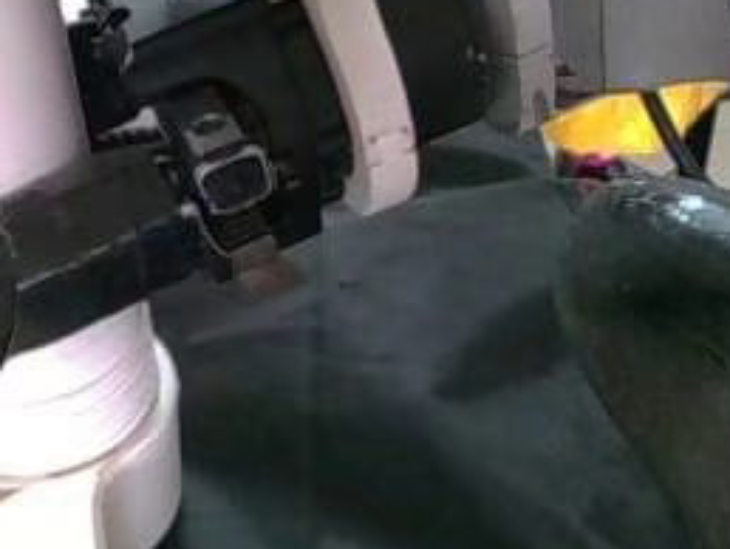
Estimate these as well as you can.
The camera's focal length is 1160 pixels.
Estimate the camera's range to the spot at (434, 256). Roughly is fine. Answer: 38 cm.
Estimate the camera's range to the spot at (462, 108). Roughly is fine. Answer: 23 cm.
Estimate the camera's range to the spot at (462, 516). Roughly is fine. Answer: 30 cm.
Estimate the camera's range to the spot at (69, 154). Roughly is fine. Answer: 21 cm.
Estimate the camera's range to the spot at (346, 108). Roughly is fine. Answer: 21 cm.
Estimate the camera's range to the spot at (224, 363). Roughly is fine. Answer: 35 cm.
